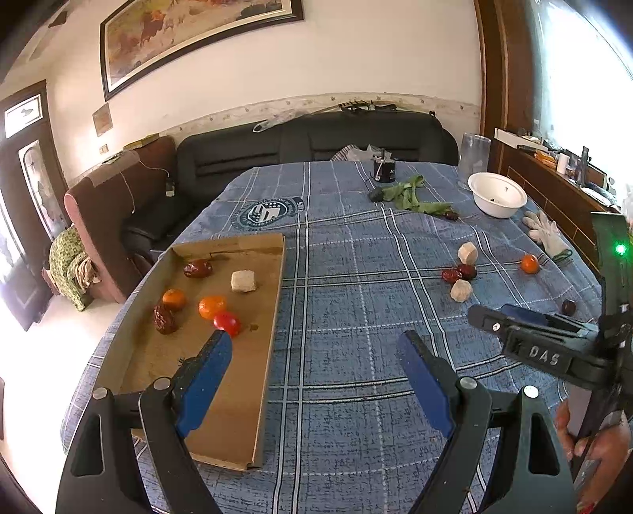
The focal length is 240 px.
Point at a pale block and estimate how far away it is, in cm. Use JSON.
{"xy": [243, 281], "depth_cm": 30.0}
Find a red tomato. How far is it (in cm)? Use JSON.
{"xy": [226, 322], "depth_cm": 24.5}
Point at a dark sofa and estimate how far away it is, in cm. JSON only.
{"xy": [308, 146], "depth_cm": 127.7}
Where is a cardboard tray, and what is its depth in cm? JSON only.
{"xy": [245, 380], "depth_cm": 21.7}
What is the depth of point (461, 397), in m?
0.06
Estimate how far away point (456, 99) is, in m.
1.14
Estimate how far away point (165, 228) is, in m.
1.23
